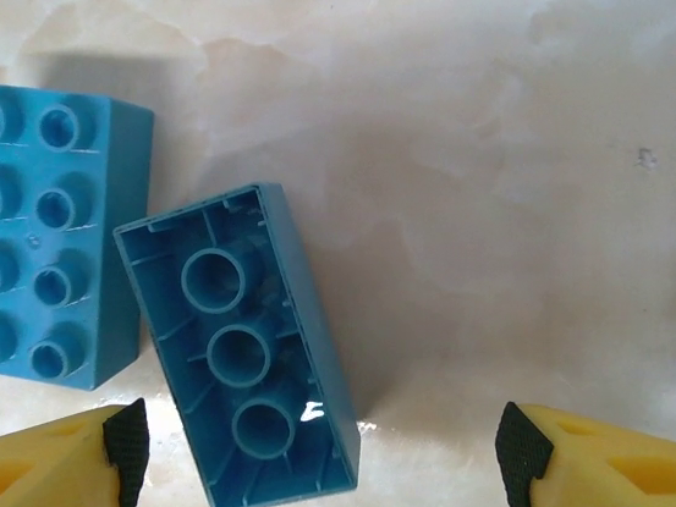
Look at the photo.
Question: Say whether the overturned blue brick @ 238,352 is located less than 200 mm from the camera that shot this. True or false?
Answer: True.

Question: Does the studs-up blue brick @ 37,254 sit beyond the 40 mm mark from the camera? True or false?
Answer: True.

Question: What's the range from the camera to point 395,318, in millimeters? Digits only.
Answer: 114

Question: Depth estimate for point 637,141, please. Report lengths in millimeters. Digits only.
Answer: 104

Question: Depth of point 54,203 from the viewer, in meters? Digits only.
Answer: 0.097

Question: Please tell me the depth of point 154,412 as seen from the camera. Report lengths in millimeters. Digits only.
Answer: 123

